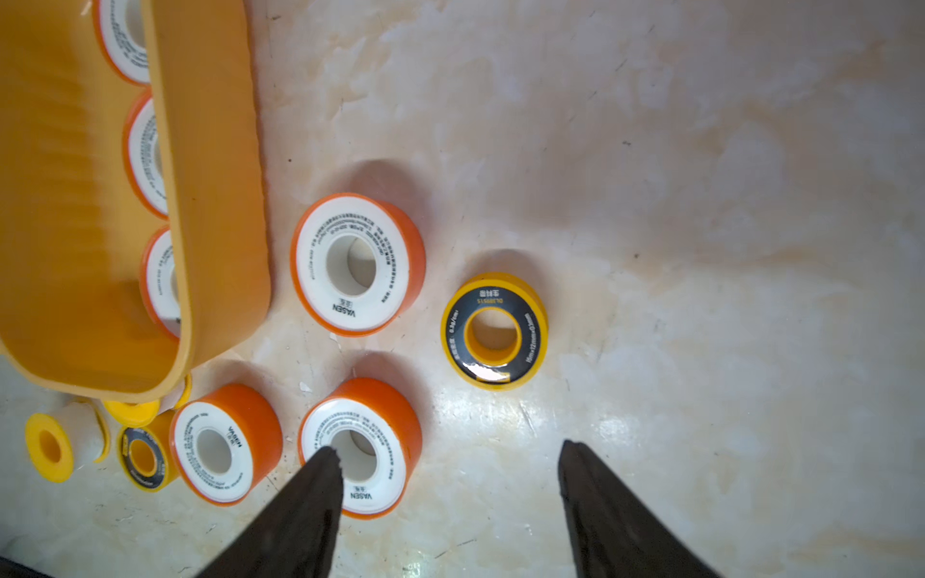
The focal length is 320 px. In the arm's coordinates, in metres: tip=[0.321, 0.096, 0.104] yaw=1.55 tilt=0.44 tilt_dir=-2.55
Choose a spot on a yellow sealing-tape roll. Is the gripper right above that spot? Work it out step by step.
Yellow sealing-tape roll: pixel (496, 368)
Spot straight below the gripper: (492, 368)
Gap right in the image ≈ 0.001 m
Gap up in the image ≈ 0.000 m
Image right, in the arm's axes = (cos(yaw), sin(yaw)) = (cos(1.55), sin(1.55)) = (0.021, 1.000)
Image up, in the arm's axes = (-sin(yaw), cos(yaw)) = (-1.000, 0.021)
Move = gap right * image right + gap up * image up = 0.001 * (0.021, 1.000) + 0.000 * (-1.000, 0.021) = (0.000, 0.001) m
New position = tip + move = (0.321, 0.096) + (0.000, 0.001) = (0.321, 0.097) m
Length of the move = sqrt(0.000^2 + 0.001^2) = 0.001 m
Lined up (within 0.02 m)? 0.001 < 0.02, so yes
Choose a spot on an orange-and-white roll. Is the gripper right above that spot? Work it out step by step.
Orange-and-white roll: pixel (364, 420)
Spot straight below the gripper: (492, 368)
Gap right in the image ≈ -0.073 m
Gap up in the image ≈ -0.035 m
Image right, in the arm's axes = (cos(yaw), sin(yaw)) = (cos(1.55), sin(1.55)) = (0.021, 1.000)
Image up, in the arm's axes = (-sin(yaw), cos(yaw)) = (-1.000, 0.021)
Move = gap right * image right + gap up * image up = -0.073 * (0.021, 1.000) + (-0.035) * (-1.000, 0.021) = (0.033, -0.074) m
New position = tip + move = (0.321, 0.096) + (0.033, -0.074) = (0.354, 0.022) m
Length of the move = sqrt(0.033^2 + (-0.074)^2) = 0.081 m
Lined up (within 0.02 m)? 0.081 >= 0.02, so no
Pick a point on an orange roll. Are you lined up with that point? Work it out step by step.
Orange roll: pixel (226, 432)
Spot straight below the gripper: (492, 368)
Gap right in the image ≈ -0.175 m
Gap up in the image ≈ -0.057 m
Image right, in the arm's axes = (cos(yaw), sin(yaw)) = (cos(1.55), sin(1.55)) = (0.021, 1.000)
Image up, in the arm's axes = (-sin(yaw), cos(yaw)) = (-1.000, 0.021)
Move = gap right * image right + gap up * image up = -0.175 * (0.021, 1.000) + (-0.057) * (-1.000, 0.021) = (0.053, -0.176) m
New position = tip + move = (0.321, 0.096) + (0.053, -0.176) = (0.374, -0.080) m
Length of the move = sqrt(0.053^2 + (-0.176)^2) = 0.184 m
Lined up (within 0.02 m)? 0.184 >= 0.02, so no
